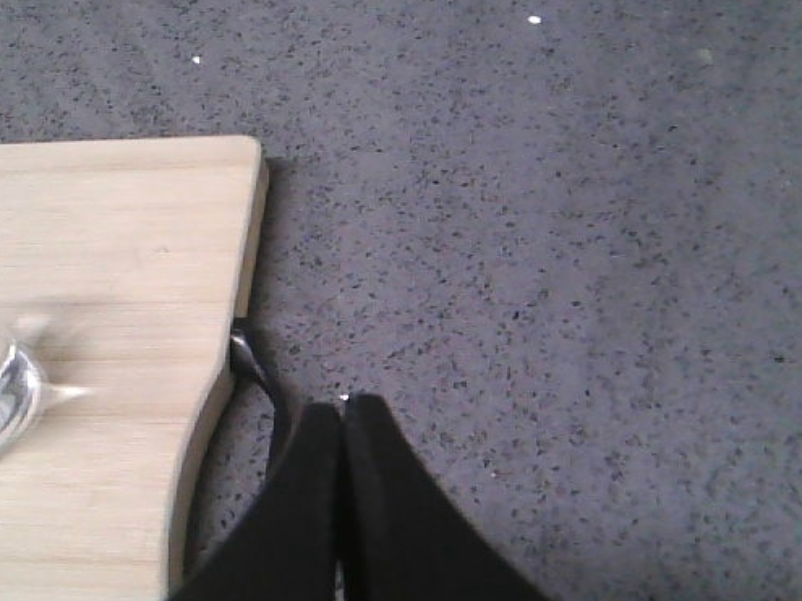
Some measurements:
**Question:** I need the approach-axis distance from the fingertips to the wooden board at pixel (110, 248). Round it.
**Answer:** 16 cm forward.

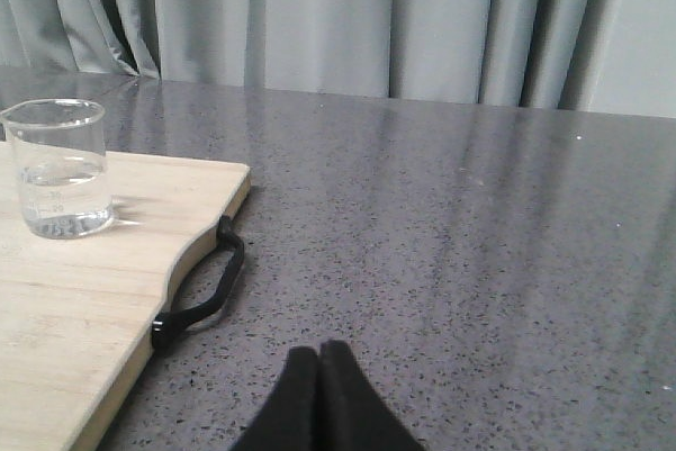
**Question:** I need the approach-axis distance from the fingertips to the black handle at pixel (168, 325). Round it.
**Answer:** 10 cm forward.

